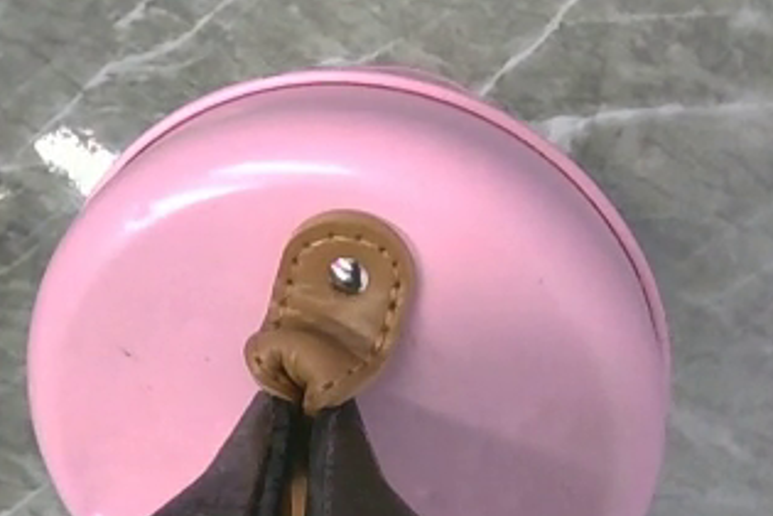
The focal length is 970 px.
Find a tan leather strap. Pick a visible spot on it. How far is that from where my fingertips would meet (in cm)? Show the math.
Where the fingertips would meet: at (304, 412), depth ≈ 14.9 cm
Tan leather strap: at (330, 332), depth ≈ 13.8 cm
Forward = object depth − fingertip depth = 13.8 − 14.9 = -1.1 cm
Right of the fingertips ≈ 0.4 cm
Down from the fingertips ≈ -1.3 cm
Distance = √(forward² + right² + down²) = √((-1.1)² + 0.4² + (-1.3)²) = 1.7 cm
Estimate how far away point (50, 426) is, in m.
0.164
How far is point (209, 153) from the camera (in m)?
0.142
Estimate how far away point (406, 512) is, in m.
0.096
